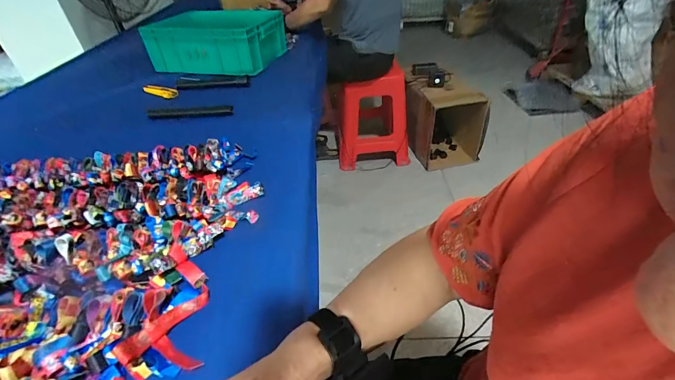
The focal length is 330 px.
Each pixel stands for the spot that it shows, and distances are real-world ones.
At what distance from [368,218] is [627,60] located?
5.390ft

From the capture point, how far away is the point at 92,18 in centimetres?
166.2

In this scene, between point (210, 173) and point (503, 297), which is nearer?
point (503, 297)

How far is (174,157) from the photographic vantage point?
64.6 cm

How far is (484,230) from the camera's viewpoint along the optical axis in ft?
1.01

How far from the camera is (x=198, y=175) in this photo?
2.028 feet

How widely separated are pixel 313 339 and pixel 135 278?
0.908 ft

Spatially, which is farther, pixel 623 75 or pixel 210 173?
pixel 623 75

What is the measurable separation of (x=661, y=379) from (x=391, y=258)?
0.24m

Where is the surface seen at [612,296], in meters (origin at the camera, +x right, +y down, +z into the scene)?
(0.159, 0.062, 0.189)

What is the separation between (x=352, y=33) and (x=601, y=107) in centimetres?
170.1

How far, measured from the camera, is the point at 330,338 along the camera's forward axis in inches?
12.37

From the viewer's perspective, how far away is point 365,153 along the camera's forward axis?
179.2 cm

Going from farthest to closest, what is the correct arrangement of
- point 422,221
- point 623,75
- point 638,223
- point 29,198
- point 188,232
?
point 623,75
point 422,221
point 29,198
point 188,232
point 638,223

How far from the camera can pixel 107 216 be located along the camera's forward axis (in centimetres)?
51.0

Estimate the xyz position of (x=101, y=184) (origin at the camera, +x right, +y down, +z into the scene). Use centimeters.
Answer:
(-43.4, -1.1, 59.9)

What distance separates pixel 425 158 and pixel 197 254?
1.53 m

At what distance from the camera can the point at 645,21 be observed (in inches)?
67.79

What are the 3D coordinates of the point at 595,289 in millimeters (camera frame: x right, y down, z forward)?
(157, 61, 199)

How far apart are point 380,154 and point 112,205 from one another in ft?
4.78

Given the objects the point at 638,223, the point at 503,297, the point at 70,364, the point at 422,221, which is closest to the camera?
the point at 638,223

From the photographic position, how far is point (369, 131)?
2.28 meters

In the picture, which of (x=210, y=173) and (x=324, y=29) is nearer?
(x=210, y=173)
